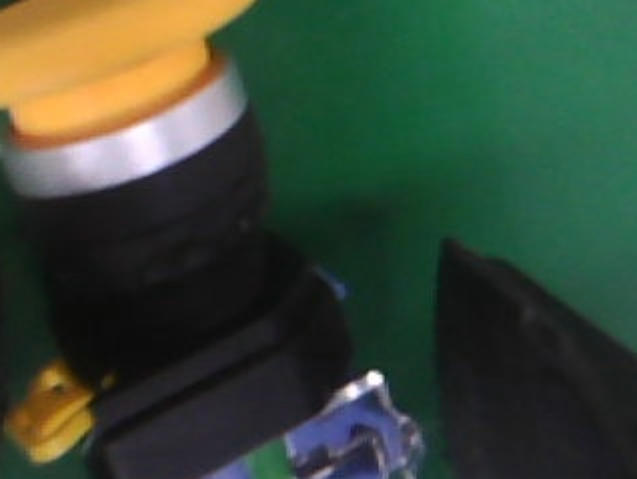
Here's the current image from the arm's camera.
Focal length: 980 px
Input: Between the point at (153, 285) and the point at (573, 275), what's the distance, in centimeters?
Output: About 7.5 centimeters.
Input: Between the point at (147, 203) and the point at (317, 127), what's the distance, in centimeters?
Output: About 3.7 centimeters.
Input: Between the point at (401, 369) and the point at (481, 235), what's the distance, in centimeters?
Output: About 2.3 centimeters.
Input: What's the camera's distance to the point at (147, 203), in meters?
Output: About 0.101 meters.
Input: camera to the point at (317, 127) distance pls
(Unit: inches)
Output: About 5.2 inches.
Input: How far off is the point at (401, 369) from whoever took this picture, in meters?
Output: About 0.149 meters.
